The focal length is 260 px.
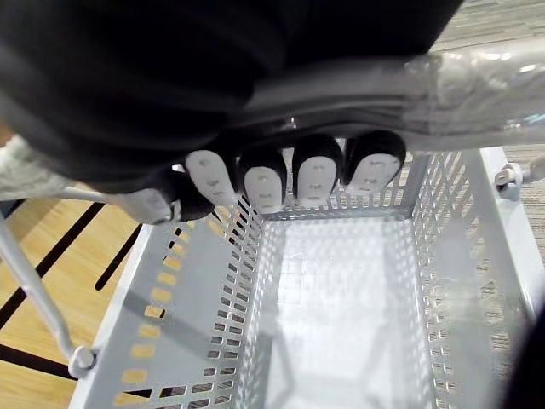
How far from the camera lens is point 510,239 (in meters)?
0.11

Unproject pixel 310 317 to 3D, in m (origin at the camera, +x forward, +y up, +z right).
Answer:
(0.329, -0.132, 0.057)

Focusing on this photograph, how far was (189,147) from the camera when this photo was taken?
70mm

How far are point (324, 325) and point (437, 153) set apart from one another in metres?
0.23

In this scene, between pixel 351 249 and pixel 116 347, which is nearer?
pixel 116 347

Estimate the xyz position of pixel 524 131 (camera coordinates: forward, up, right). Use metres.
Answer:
(0.069, 0.023, 0.071)

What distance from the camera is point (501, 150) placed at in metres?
0.14

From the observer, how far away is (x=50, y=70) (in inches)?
1.80

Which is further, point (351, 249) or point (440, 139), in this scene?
point (351, 249)

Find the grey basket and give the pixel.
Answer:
(187, 298)

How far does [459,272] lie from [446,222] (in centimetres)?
5.0

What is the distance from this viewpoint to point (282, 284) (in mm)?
361

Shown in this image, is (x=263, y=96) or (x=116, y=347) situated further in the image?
(x=116, y=347)

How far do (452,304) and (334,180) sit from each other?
0.16 metres

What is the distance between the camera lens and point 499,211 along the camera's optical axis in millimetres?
123

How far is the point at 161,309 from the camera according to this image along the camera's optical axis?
20.5 cm

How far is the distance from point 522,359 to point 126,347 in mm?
209

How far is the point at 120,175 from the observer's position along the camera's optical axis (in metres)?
0.07
